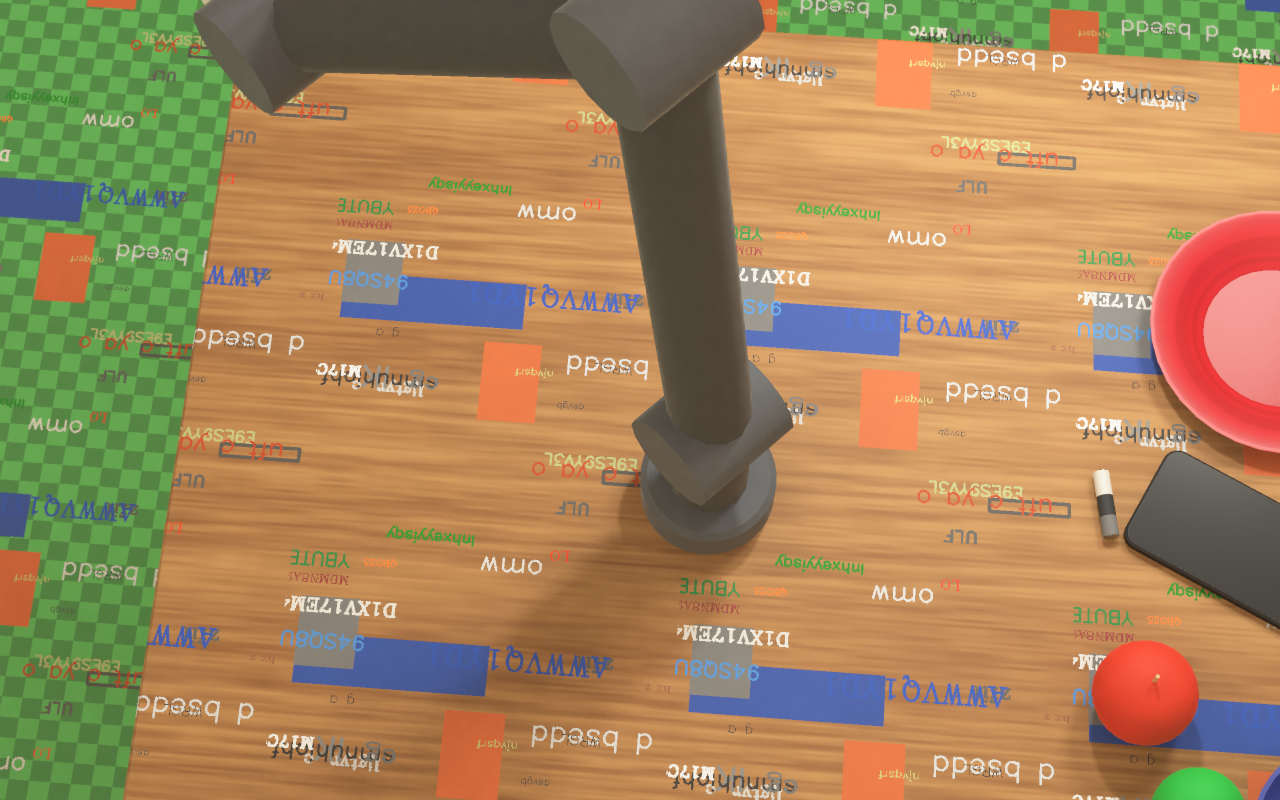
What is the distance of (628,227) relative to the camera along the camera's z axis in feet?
5.379

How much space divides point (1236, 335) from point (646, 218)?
21.97 inches

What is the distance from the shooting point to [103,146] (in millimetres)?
2455

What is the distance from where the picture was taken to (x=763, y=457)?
5.064 feet

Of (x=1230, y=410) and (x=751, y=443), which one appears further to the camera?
(x=1230, y=410)

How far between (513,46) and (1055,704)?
0.614 metres

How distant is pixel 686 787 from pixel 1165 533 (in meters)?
0.344

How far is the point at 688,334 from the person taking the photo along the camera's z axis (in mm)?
1303

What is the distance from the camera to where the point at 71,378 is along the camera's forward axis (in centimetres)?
236.5

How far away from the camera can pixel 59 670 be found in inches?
89.01

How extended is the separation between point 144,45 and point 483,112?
3.055 feet

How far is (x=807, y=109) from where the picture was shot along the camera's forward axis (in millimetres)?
1671

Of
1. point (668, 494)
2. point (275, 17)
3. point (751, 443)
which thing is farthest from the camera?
point (668, 494)

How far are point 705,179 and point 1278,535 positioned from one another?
0.565 m

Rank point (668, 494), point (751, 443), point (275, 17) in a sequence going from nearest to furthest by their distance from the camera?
point (275, 17)
point (751, 443)
point (668, 494)

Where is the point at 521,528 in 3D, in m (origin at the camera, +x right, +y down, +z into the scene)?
(-0.076, 0.082, 1.563)

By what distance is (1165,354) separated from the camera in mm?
1589

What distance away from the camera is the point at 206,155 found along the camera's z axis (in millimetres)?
2451

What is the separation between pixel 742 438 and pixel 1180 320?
1.140ft

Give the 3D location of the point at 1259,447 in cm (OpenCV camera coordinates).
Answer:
(39.5, 3.0, 156.4)

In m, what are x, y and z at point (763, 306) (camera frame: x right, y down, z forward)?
(0.082, -0.062, 1.619)

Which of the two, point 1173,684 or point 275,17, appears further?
point 1173,684

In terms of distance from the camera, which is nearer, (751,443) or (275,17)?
(275,17)
